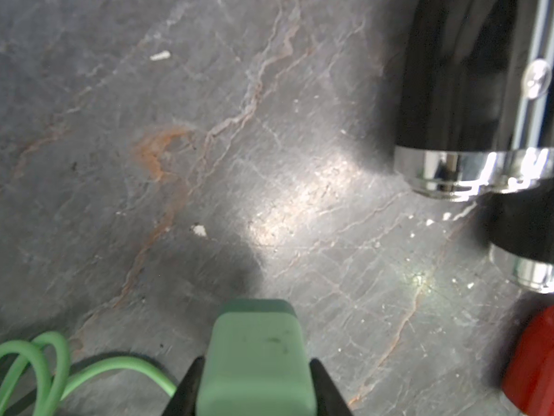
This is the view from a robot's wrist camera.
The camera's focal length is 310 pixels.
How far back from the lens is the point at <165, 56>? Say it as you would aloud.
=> Eighty-six millimetres.
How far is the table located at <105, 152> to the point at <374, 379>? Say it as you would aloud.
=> One hundred fifty-nine millimetres.
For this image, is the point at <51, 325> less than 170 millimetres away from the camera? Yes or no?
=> Yes.
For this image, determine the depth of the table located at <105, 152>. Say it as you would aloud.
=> Eighty-nine millimetres.
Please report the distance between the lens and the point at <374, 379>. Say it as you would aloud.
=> One hundred sixty-five millimetres.
